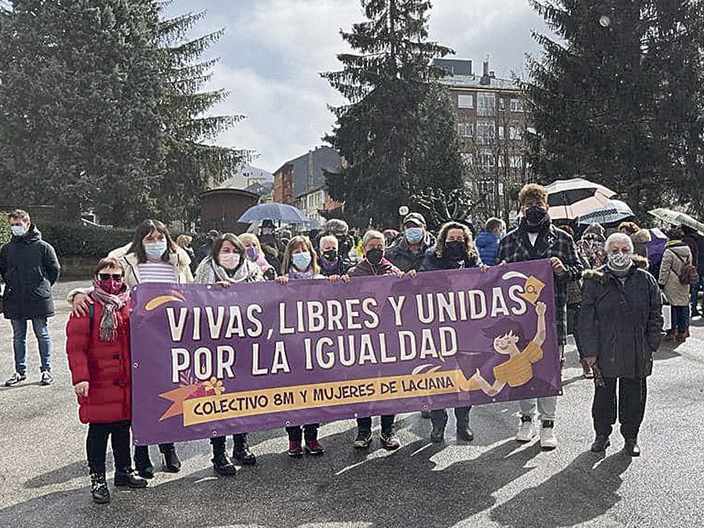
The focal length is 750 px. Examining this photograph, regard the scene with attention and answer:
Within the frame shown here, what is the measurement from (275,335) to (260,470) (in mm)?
1046

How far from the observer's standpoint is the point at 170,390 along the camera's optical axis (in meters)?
5.39

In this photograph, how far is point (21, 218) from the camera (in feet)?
28.2

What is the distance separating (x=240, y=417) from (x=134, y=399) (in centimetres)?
78

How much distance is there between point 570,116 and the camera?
2794 cm

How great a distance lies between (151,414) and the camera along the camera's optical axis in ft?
17.5

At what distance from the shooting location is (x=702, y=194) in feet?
90.8

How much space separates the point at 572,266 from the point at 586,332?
0.81 m

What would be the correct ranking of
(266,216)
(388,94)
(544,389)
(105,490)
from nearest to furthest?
(105,490) → (544,389) → (266,216) → (388,94)

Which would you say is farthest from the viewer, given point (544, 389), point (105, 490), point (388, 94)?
point (388, 94)

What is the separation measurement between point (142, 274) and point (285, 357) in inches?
57.3

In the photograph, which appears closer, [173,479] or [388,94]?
[173,479]

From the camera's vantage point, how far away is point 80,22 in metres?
29.7

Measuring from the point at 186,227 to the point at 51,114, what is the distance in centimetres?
1103

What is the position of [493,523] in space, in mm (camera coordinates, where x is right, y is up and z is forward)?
(875, -1601, 4588)

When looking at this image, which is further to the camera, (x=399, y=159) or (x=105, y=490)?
(x=399, y=159)

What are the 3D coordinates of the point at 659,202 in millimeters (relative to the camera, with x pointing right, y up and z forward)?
(11832, 2375, 28476)

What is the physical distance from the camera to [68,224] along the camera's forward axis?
28.6 metres

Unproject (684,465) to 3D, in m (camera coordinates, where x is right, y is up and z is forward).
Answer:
(2.53, -1.53, 5.64)

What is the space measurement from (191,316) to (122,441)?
1.00 metres

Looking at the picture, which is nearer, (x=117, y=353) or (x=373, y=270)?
(x=117, y=353)

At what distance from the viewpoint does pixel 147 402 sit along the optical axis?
17.5 ft

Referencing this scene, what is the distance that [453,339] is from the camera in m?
6.05
